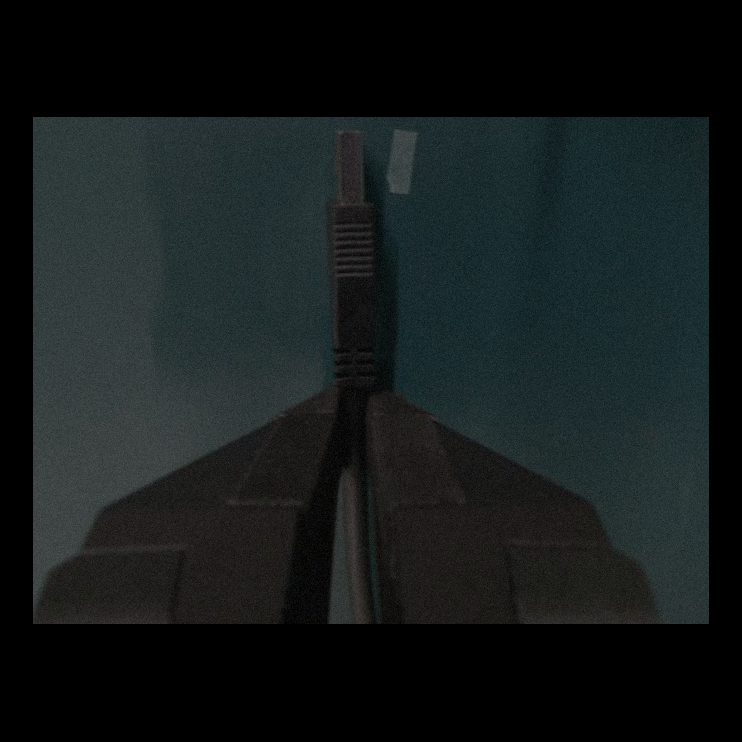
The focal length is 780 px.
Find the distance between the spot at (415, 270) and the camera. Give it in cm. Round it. 14
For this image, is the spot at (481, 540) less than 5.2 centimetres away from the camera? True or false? False
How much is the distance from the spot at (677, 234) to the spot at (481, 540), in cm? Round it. 9
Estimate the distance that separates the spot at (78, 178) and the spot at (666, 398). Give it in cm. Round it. 12
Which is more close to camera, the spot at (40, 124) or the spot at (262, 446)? spot at (262, 446)
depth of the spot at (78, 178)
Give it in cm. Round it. 14
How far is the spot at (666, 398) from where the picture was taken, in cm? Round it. 15
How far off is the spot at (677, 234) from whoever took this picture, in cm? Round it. 14
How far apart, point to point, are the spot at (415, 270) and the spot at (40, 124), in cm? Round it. 7
